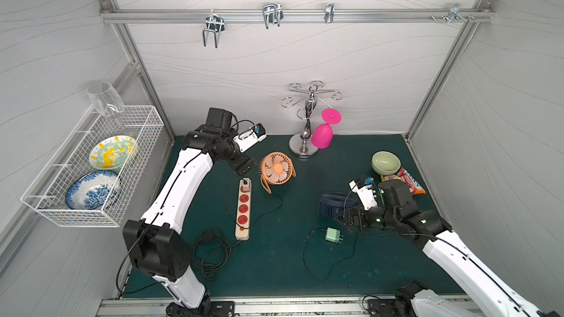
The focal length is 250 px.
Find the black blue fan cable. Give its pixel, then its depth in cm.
(343, 259), 87.1 cm
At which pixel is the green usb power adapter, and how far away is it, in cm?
(333, 235), 88.8 cm
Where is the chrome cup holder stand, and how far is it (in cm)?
(302, 145), 119.0 cm
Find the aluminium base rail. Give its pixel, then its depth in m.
(113, 316), 0.760 m
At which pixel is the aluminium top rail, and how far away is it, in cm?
(107, 15), 78.7 cm
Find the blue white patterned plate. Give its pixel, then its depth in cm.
(90, 190), 63.9 cm
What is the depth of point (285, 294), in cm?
79.6
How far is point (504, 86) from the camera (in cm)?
75.6
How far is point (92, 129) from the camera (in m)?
0.707
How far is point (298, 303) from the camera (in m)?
0.785
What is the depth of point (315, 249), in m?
0.887
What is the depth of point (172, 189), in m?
0.492
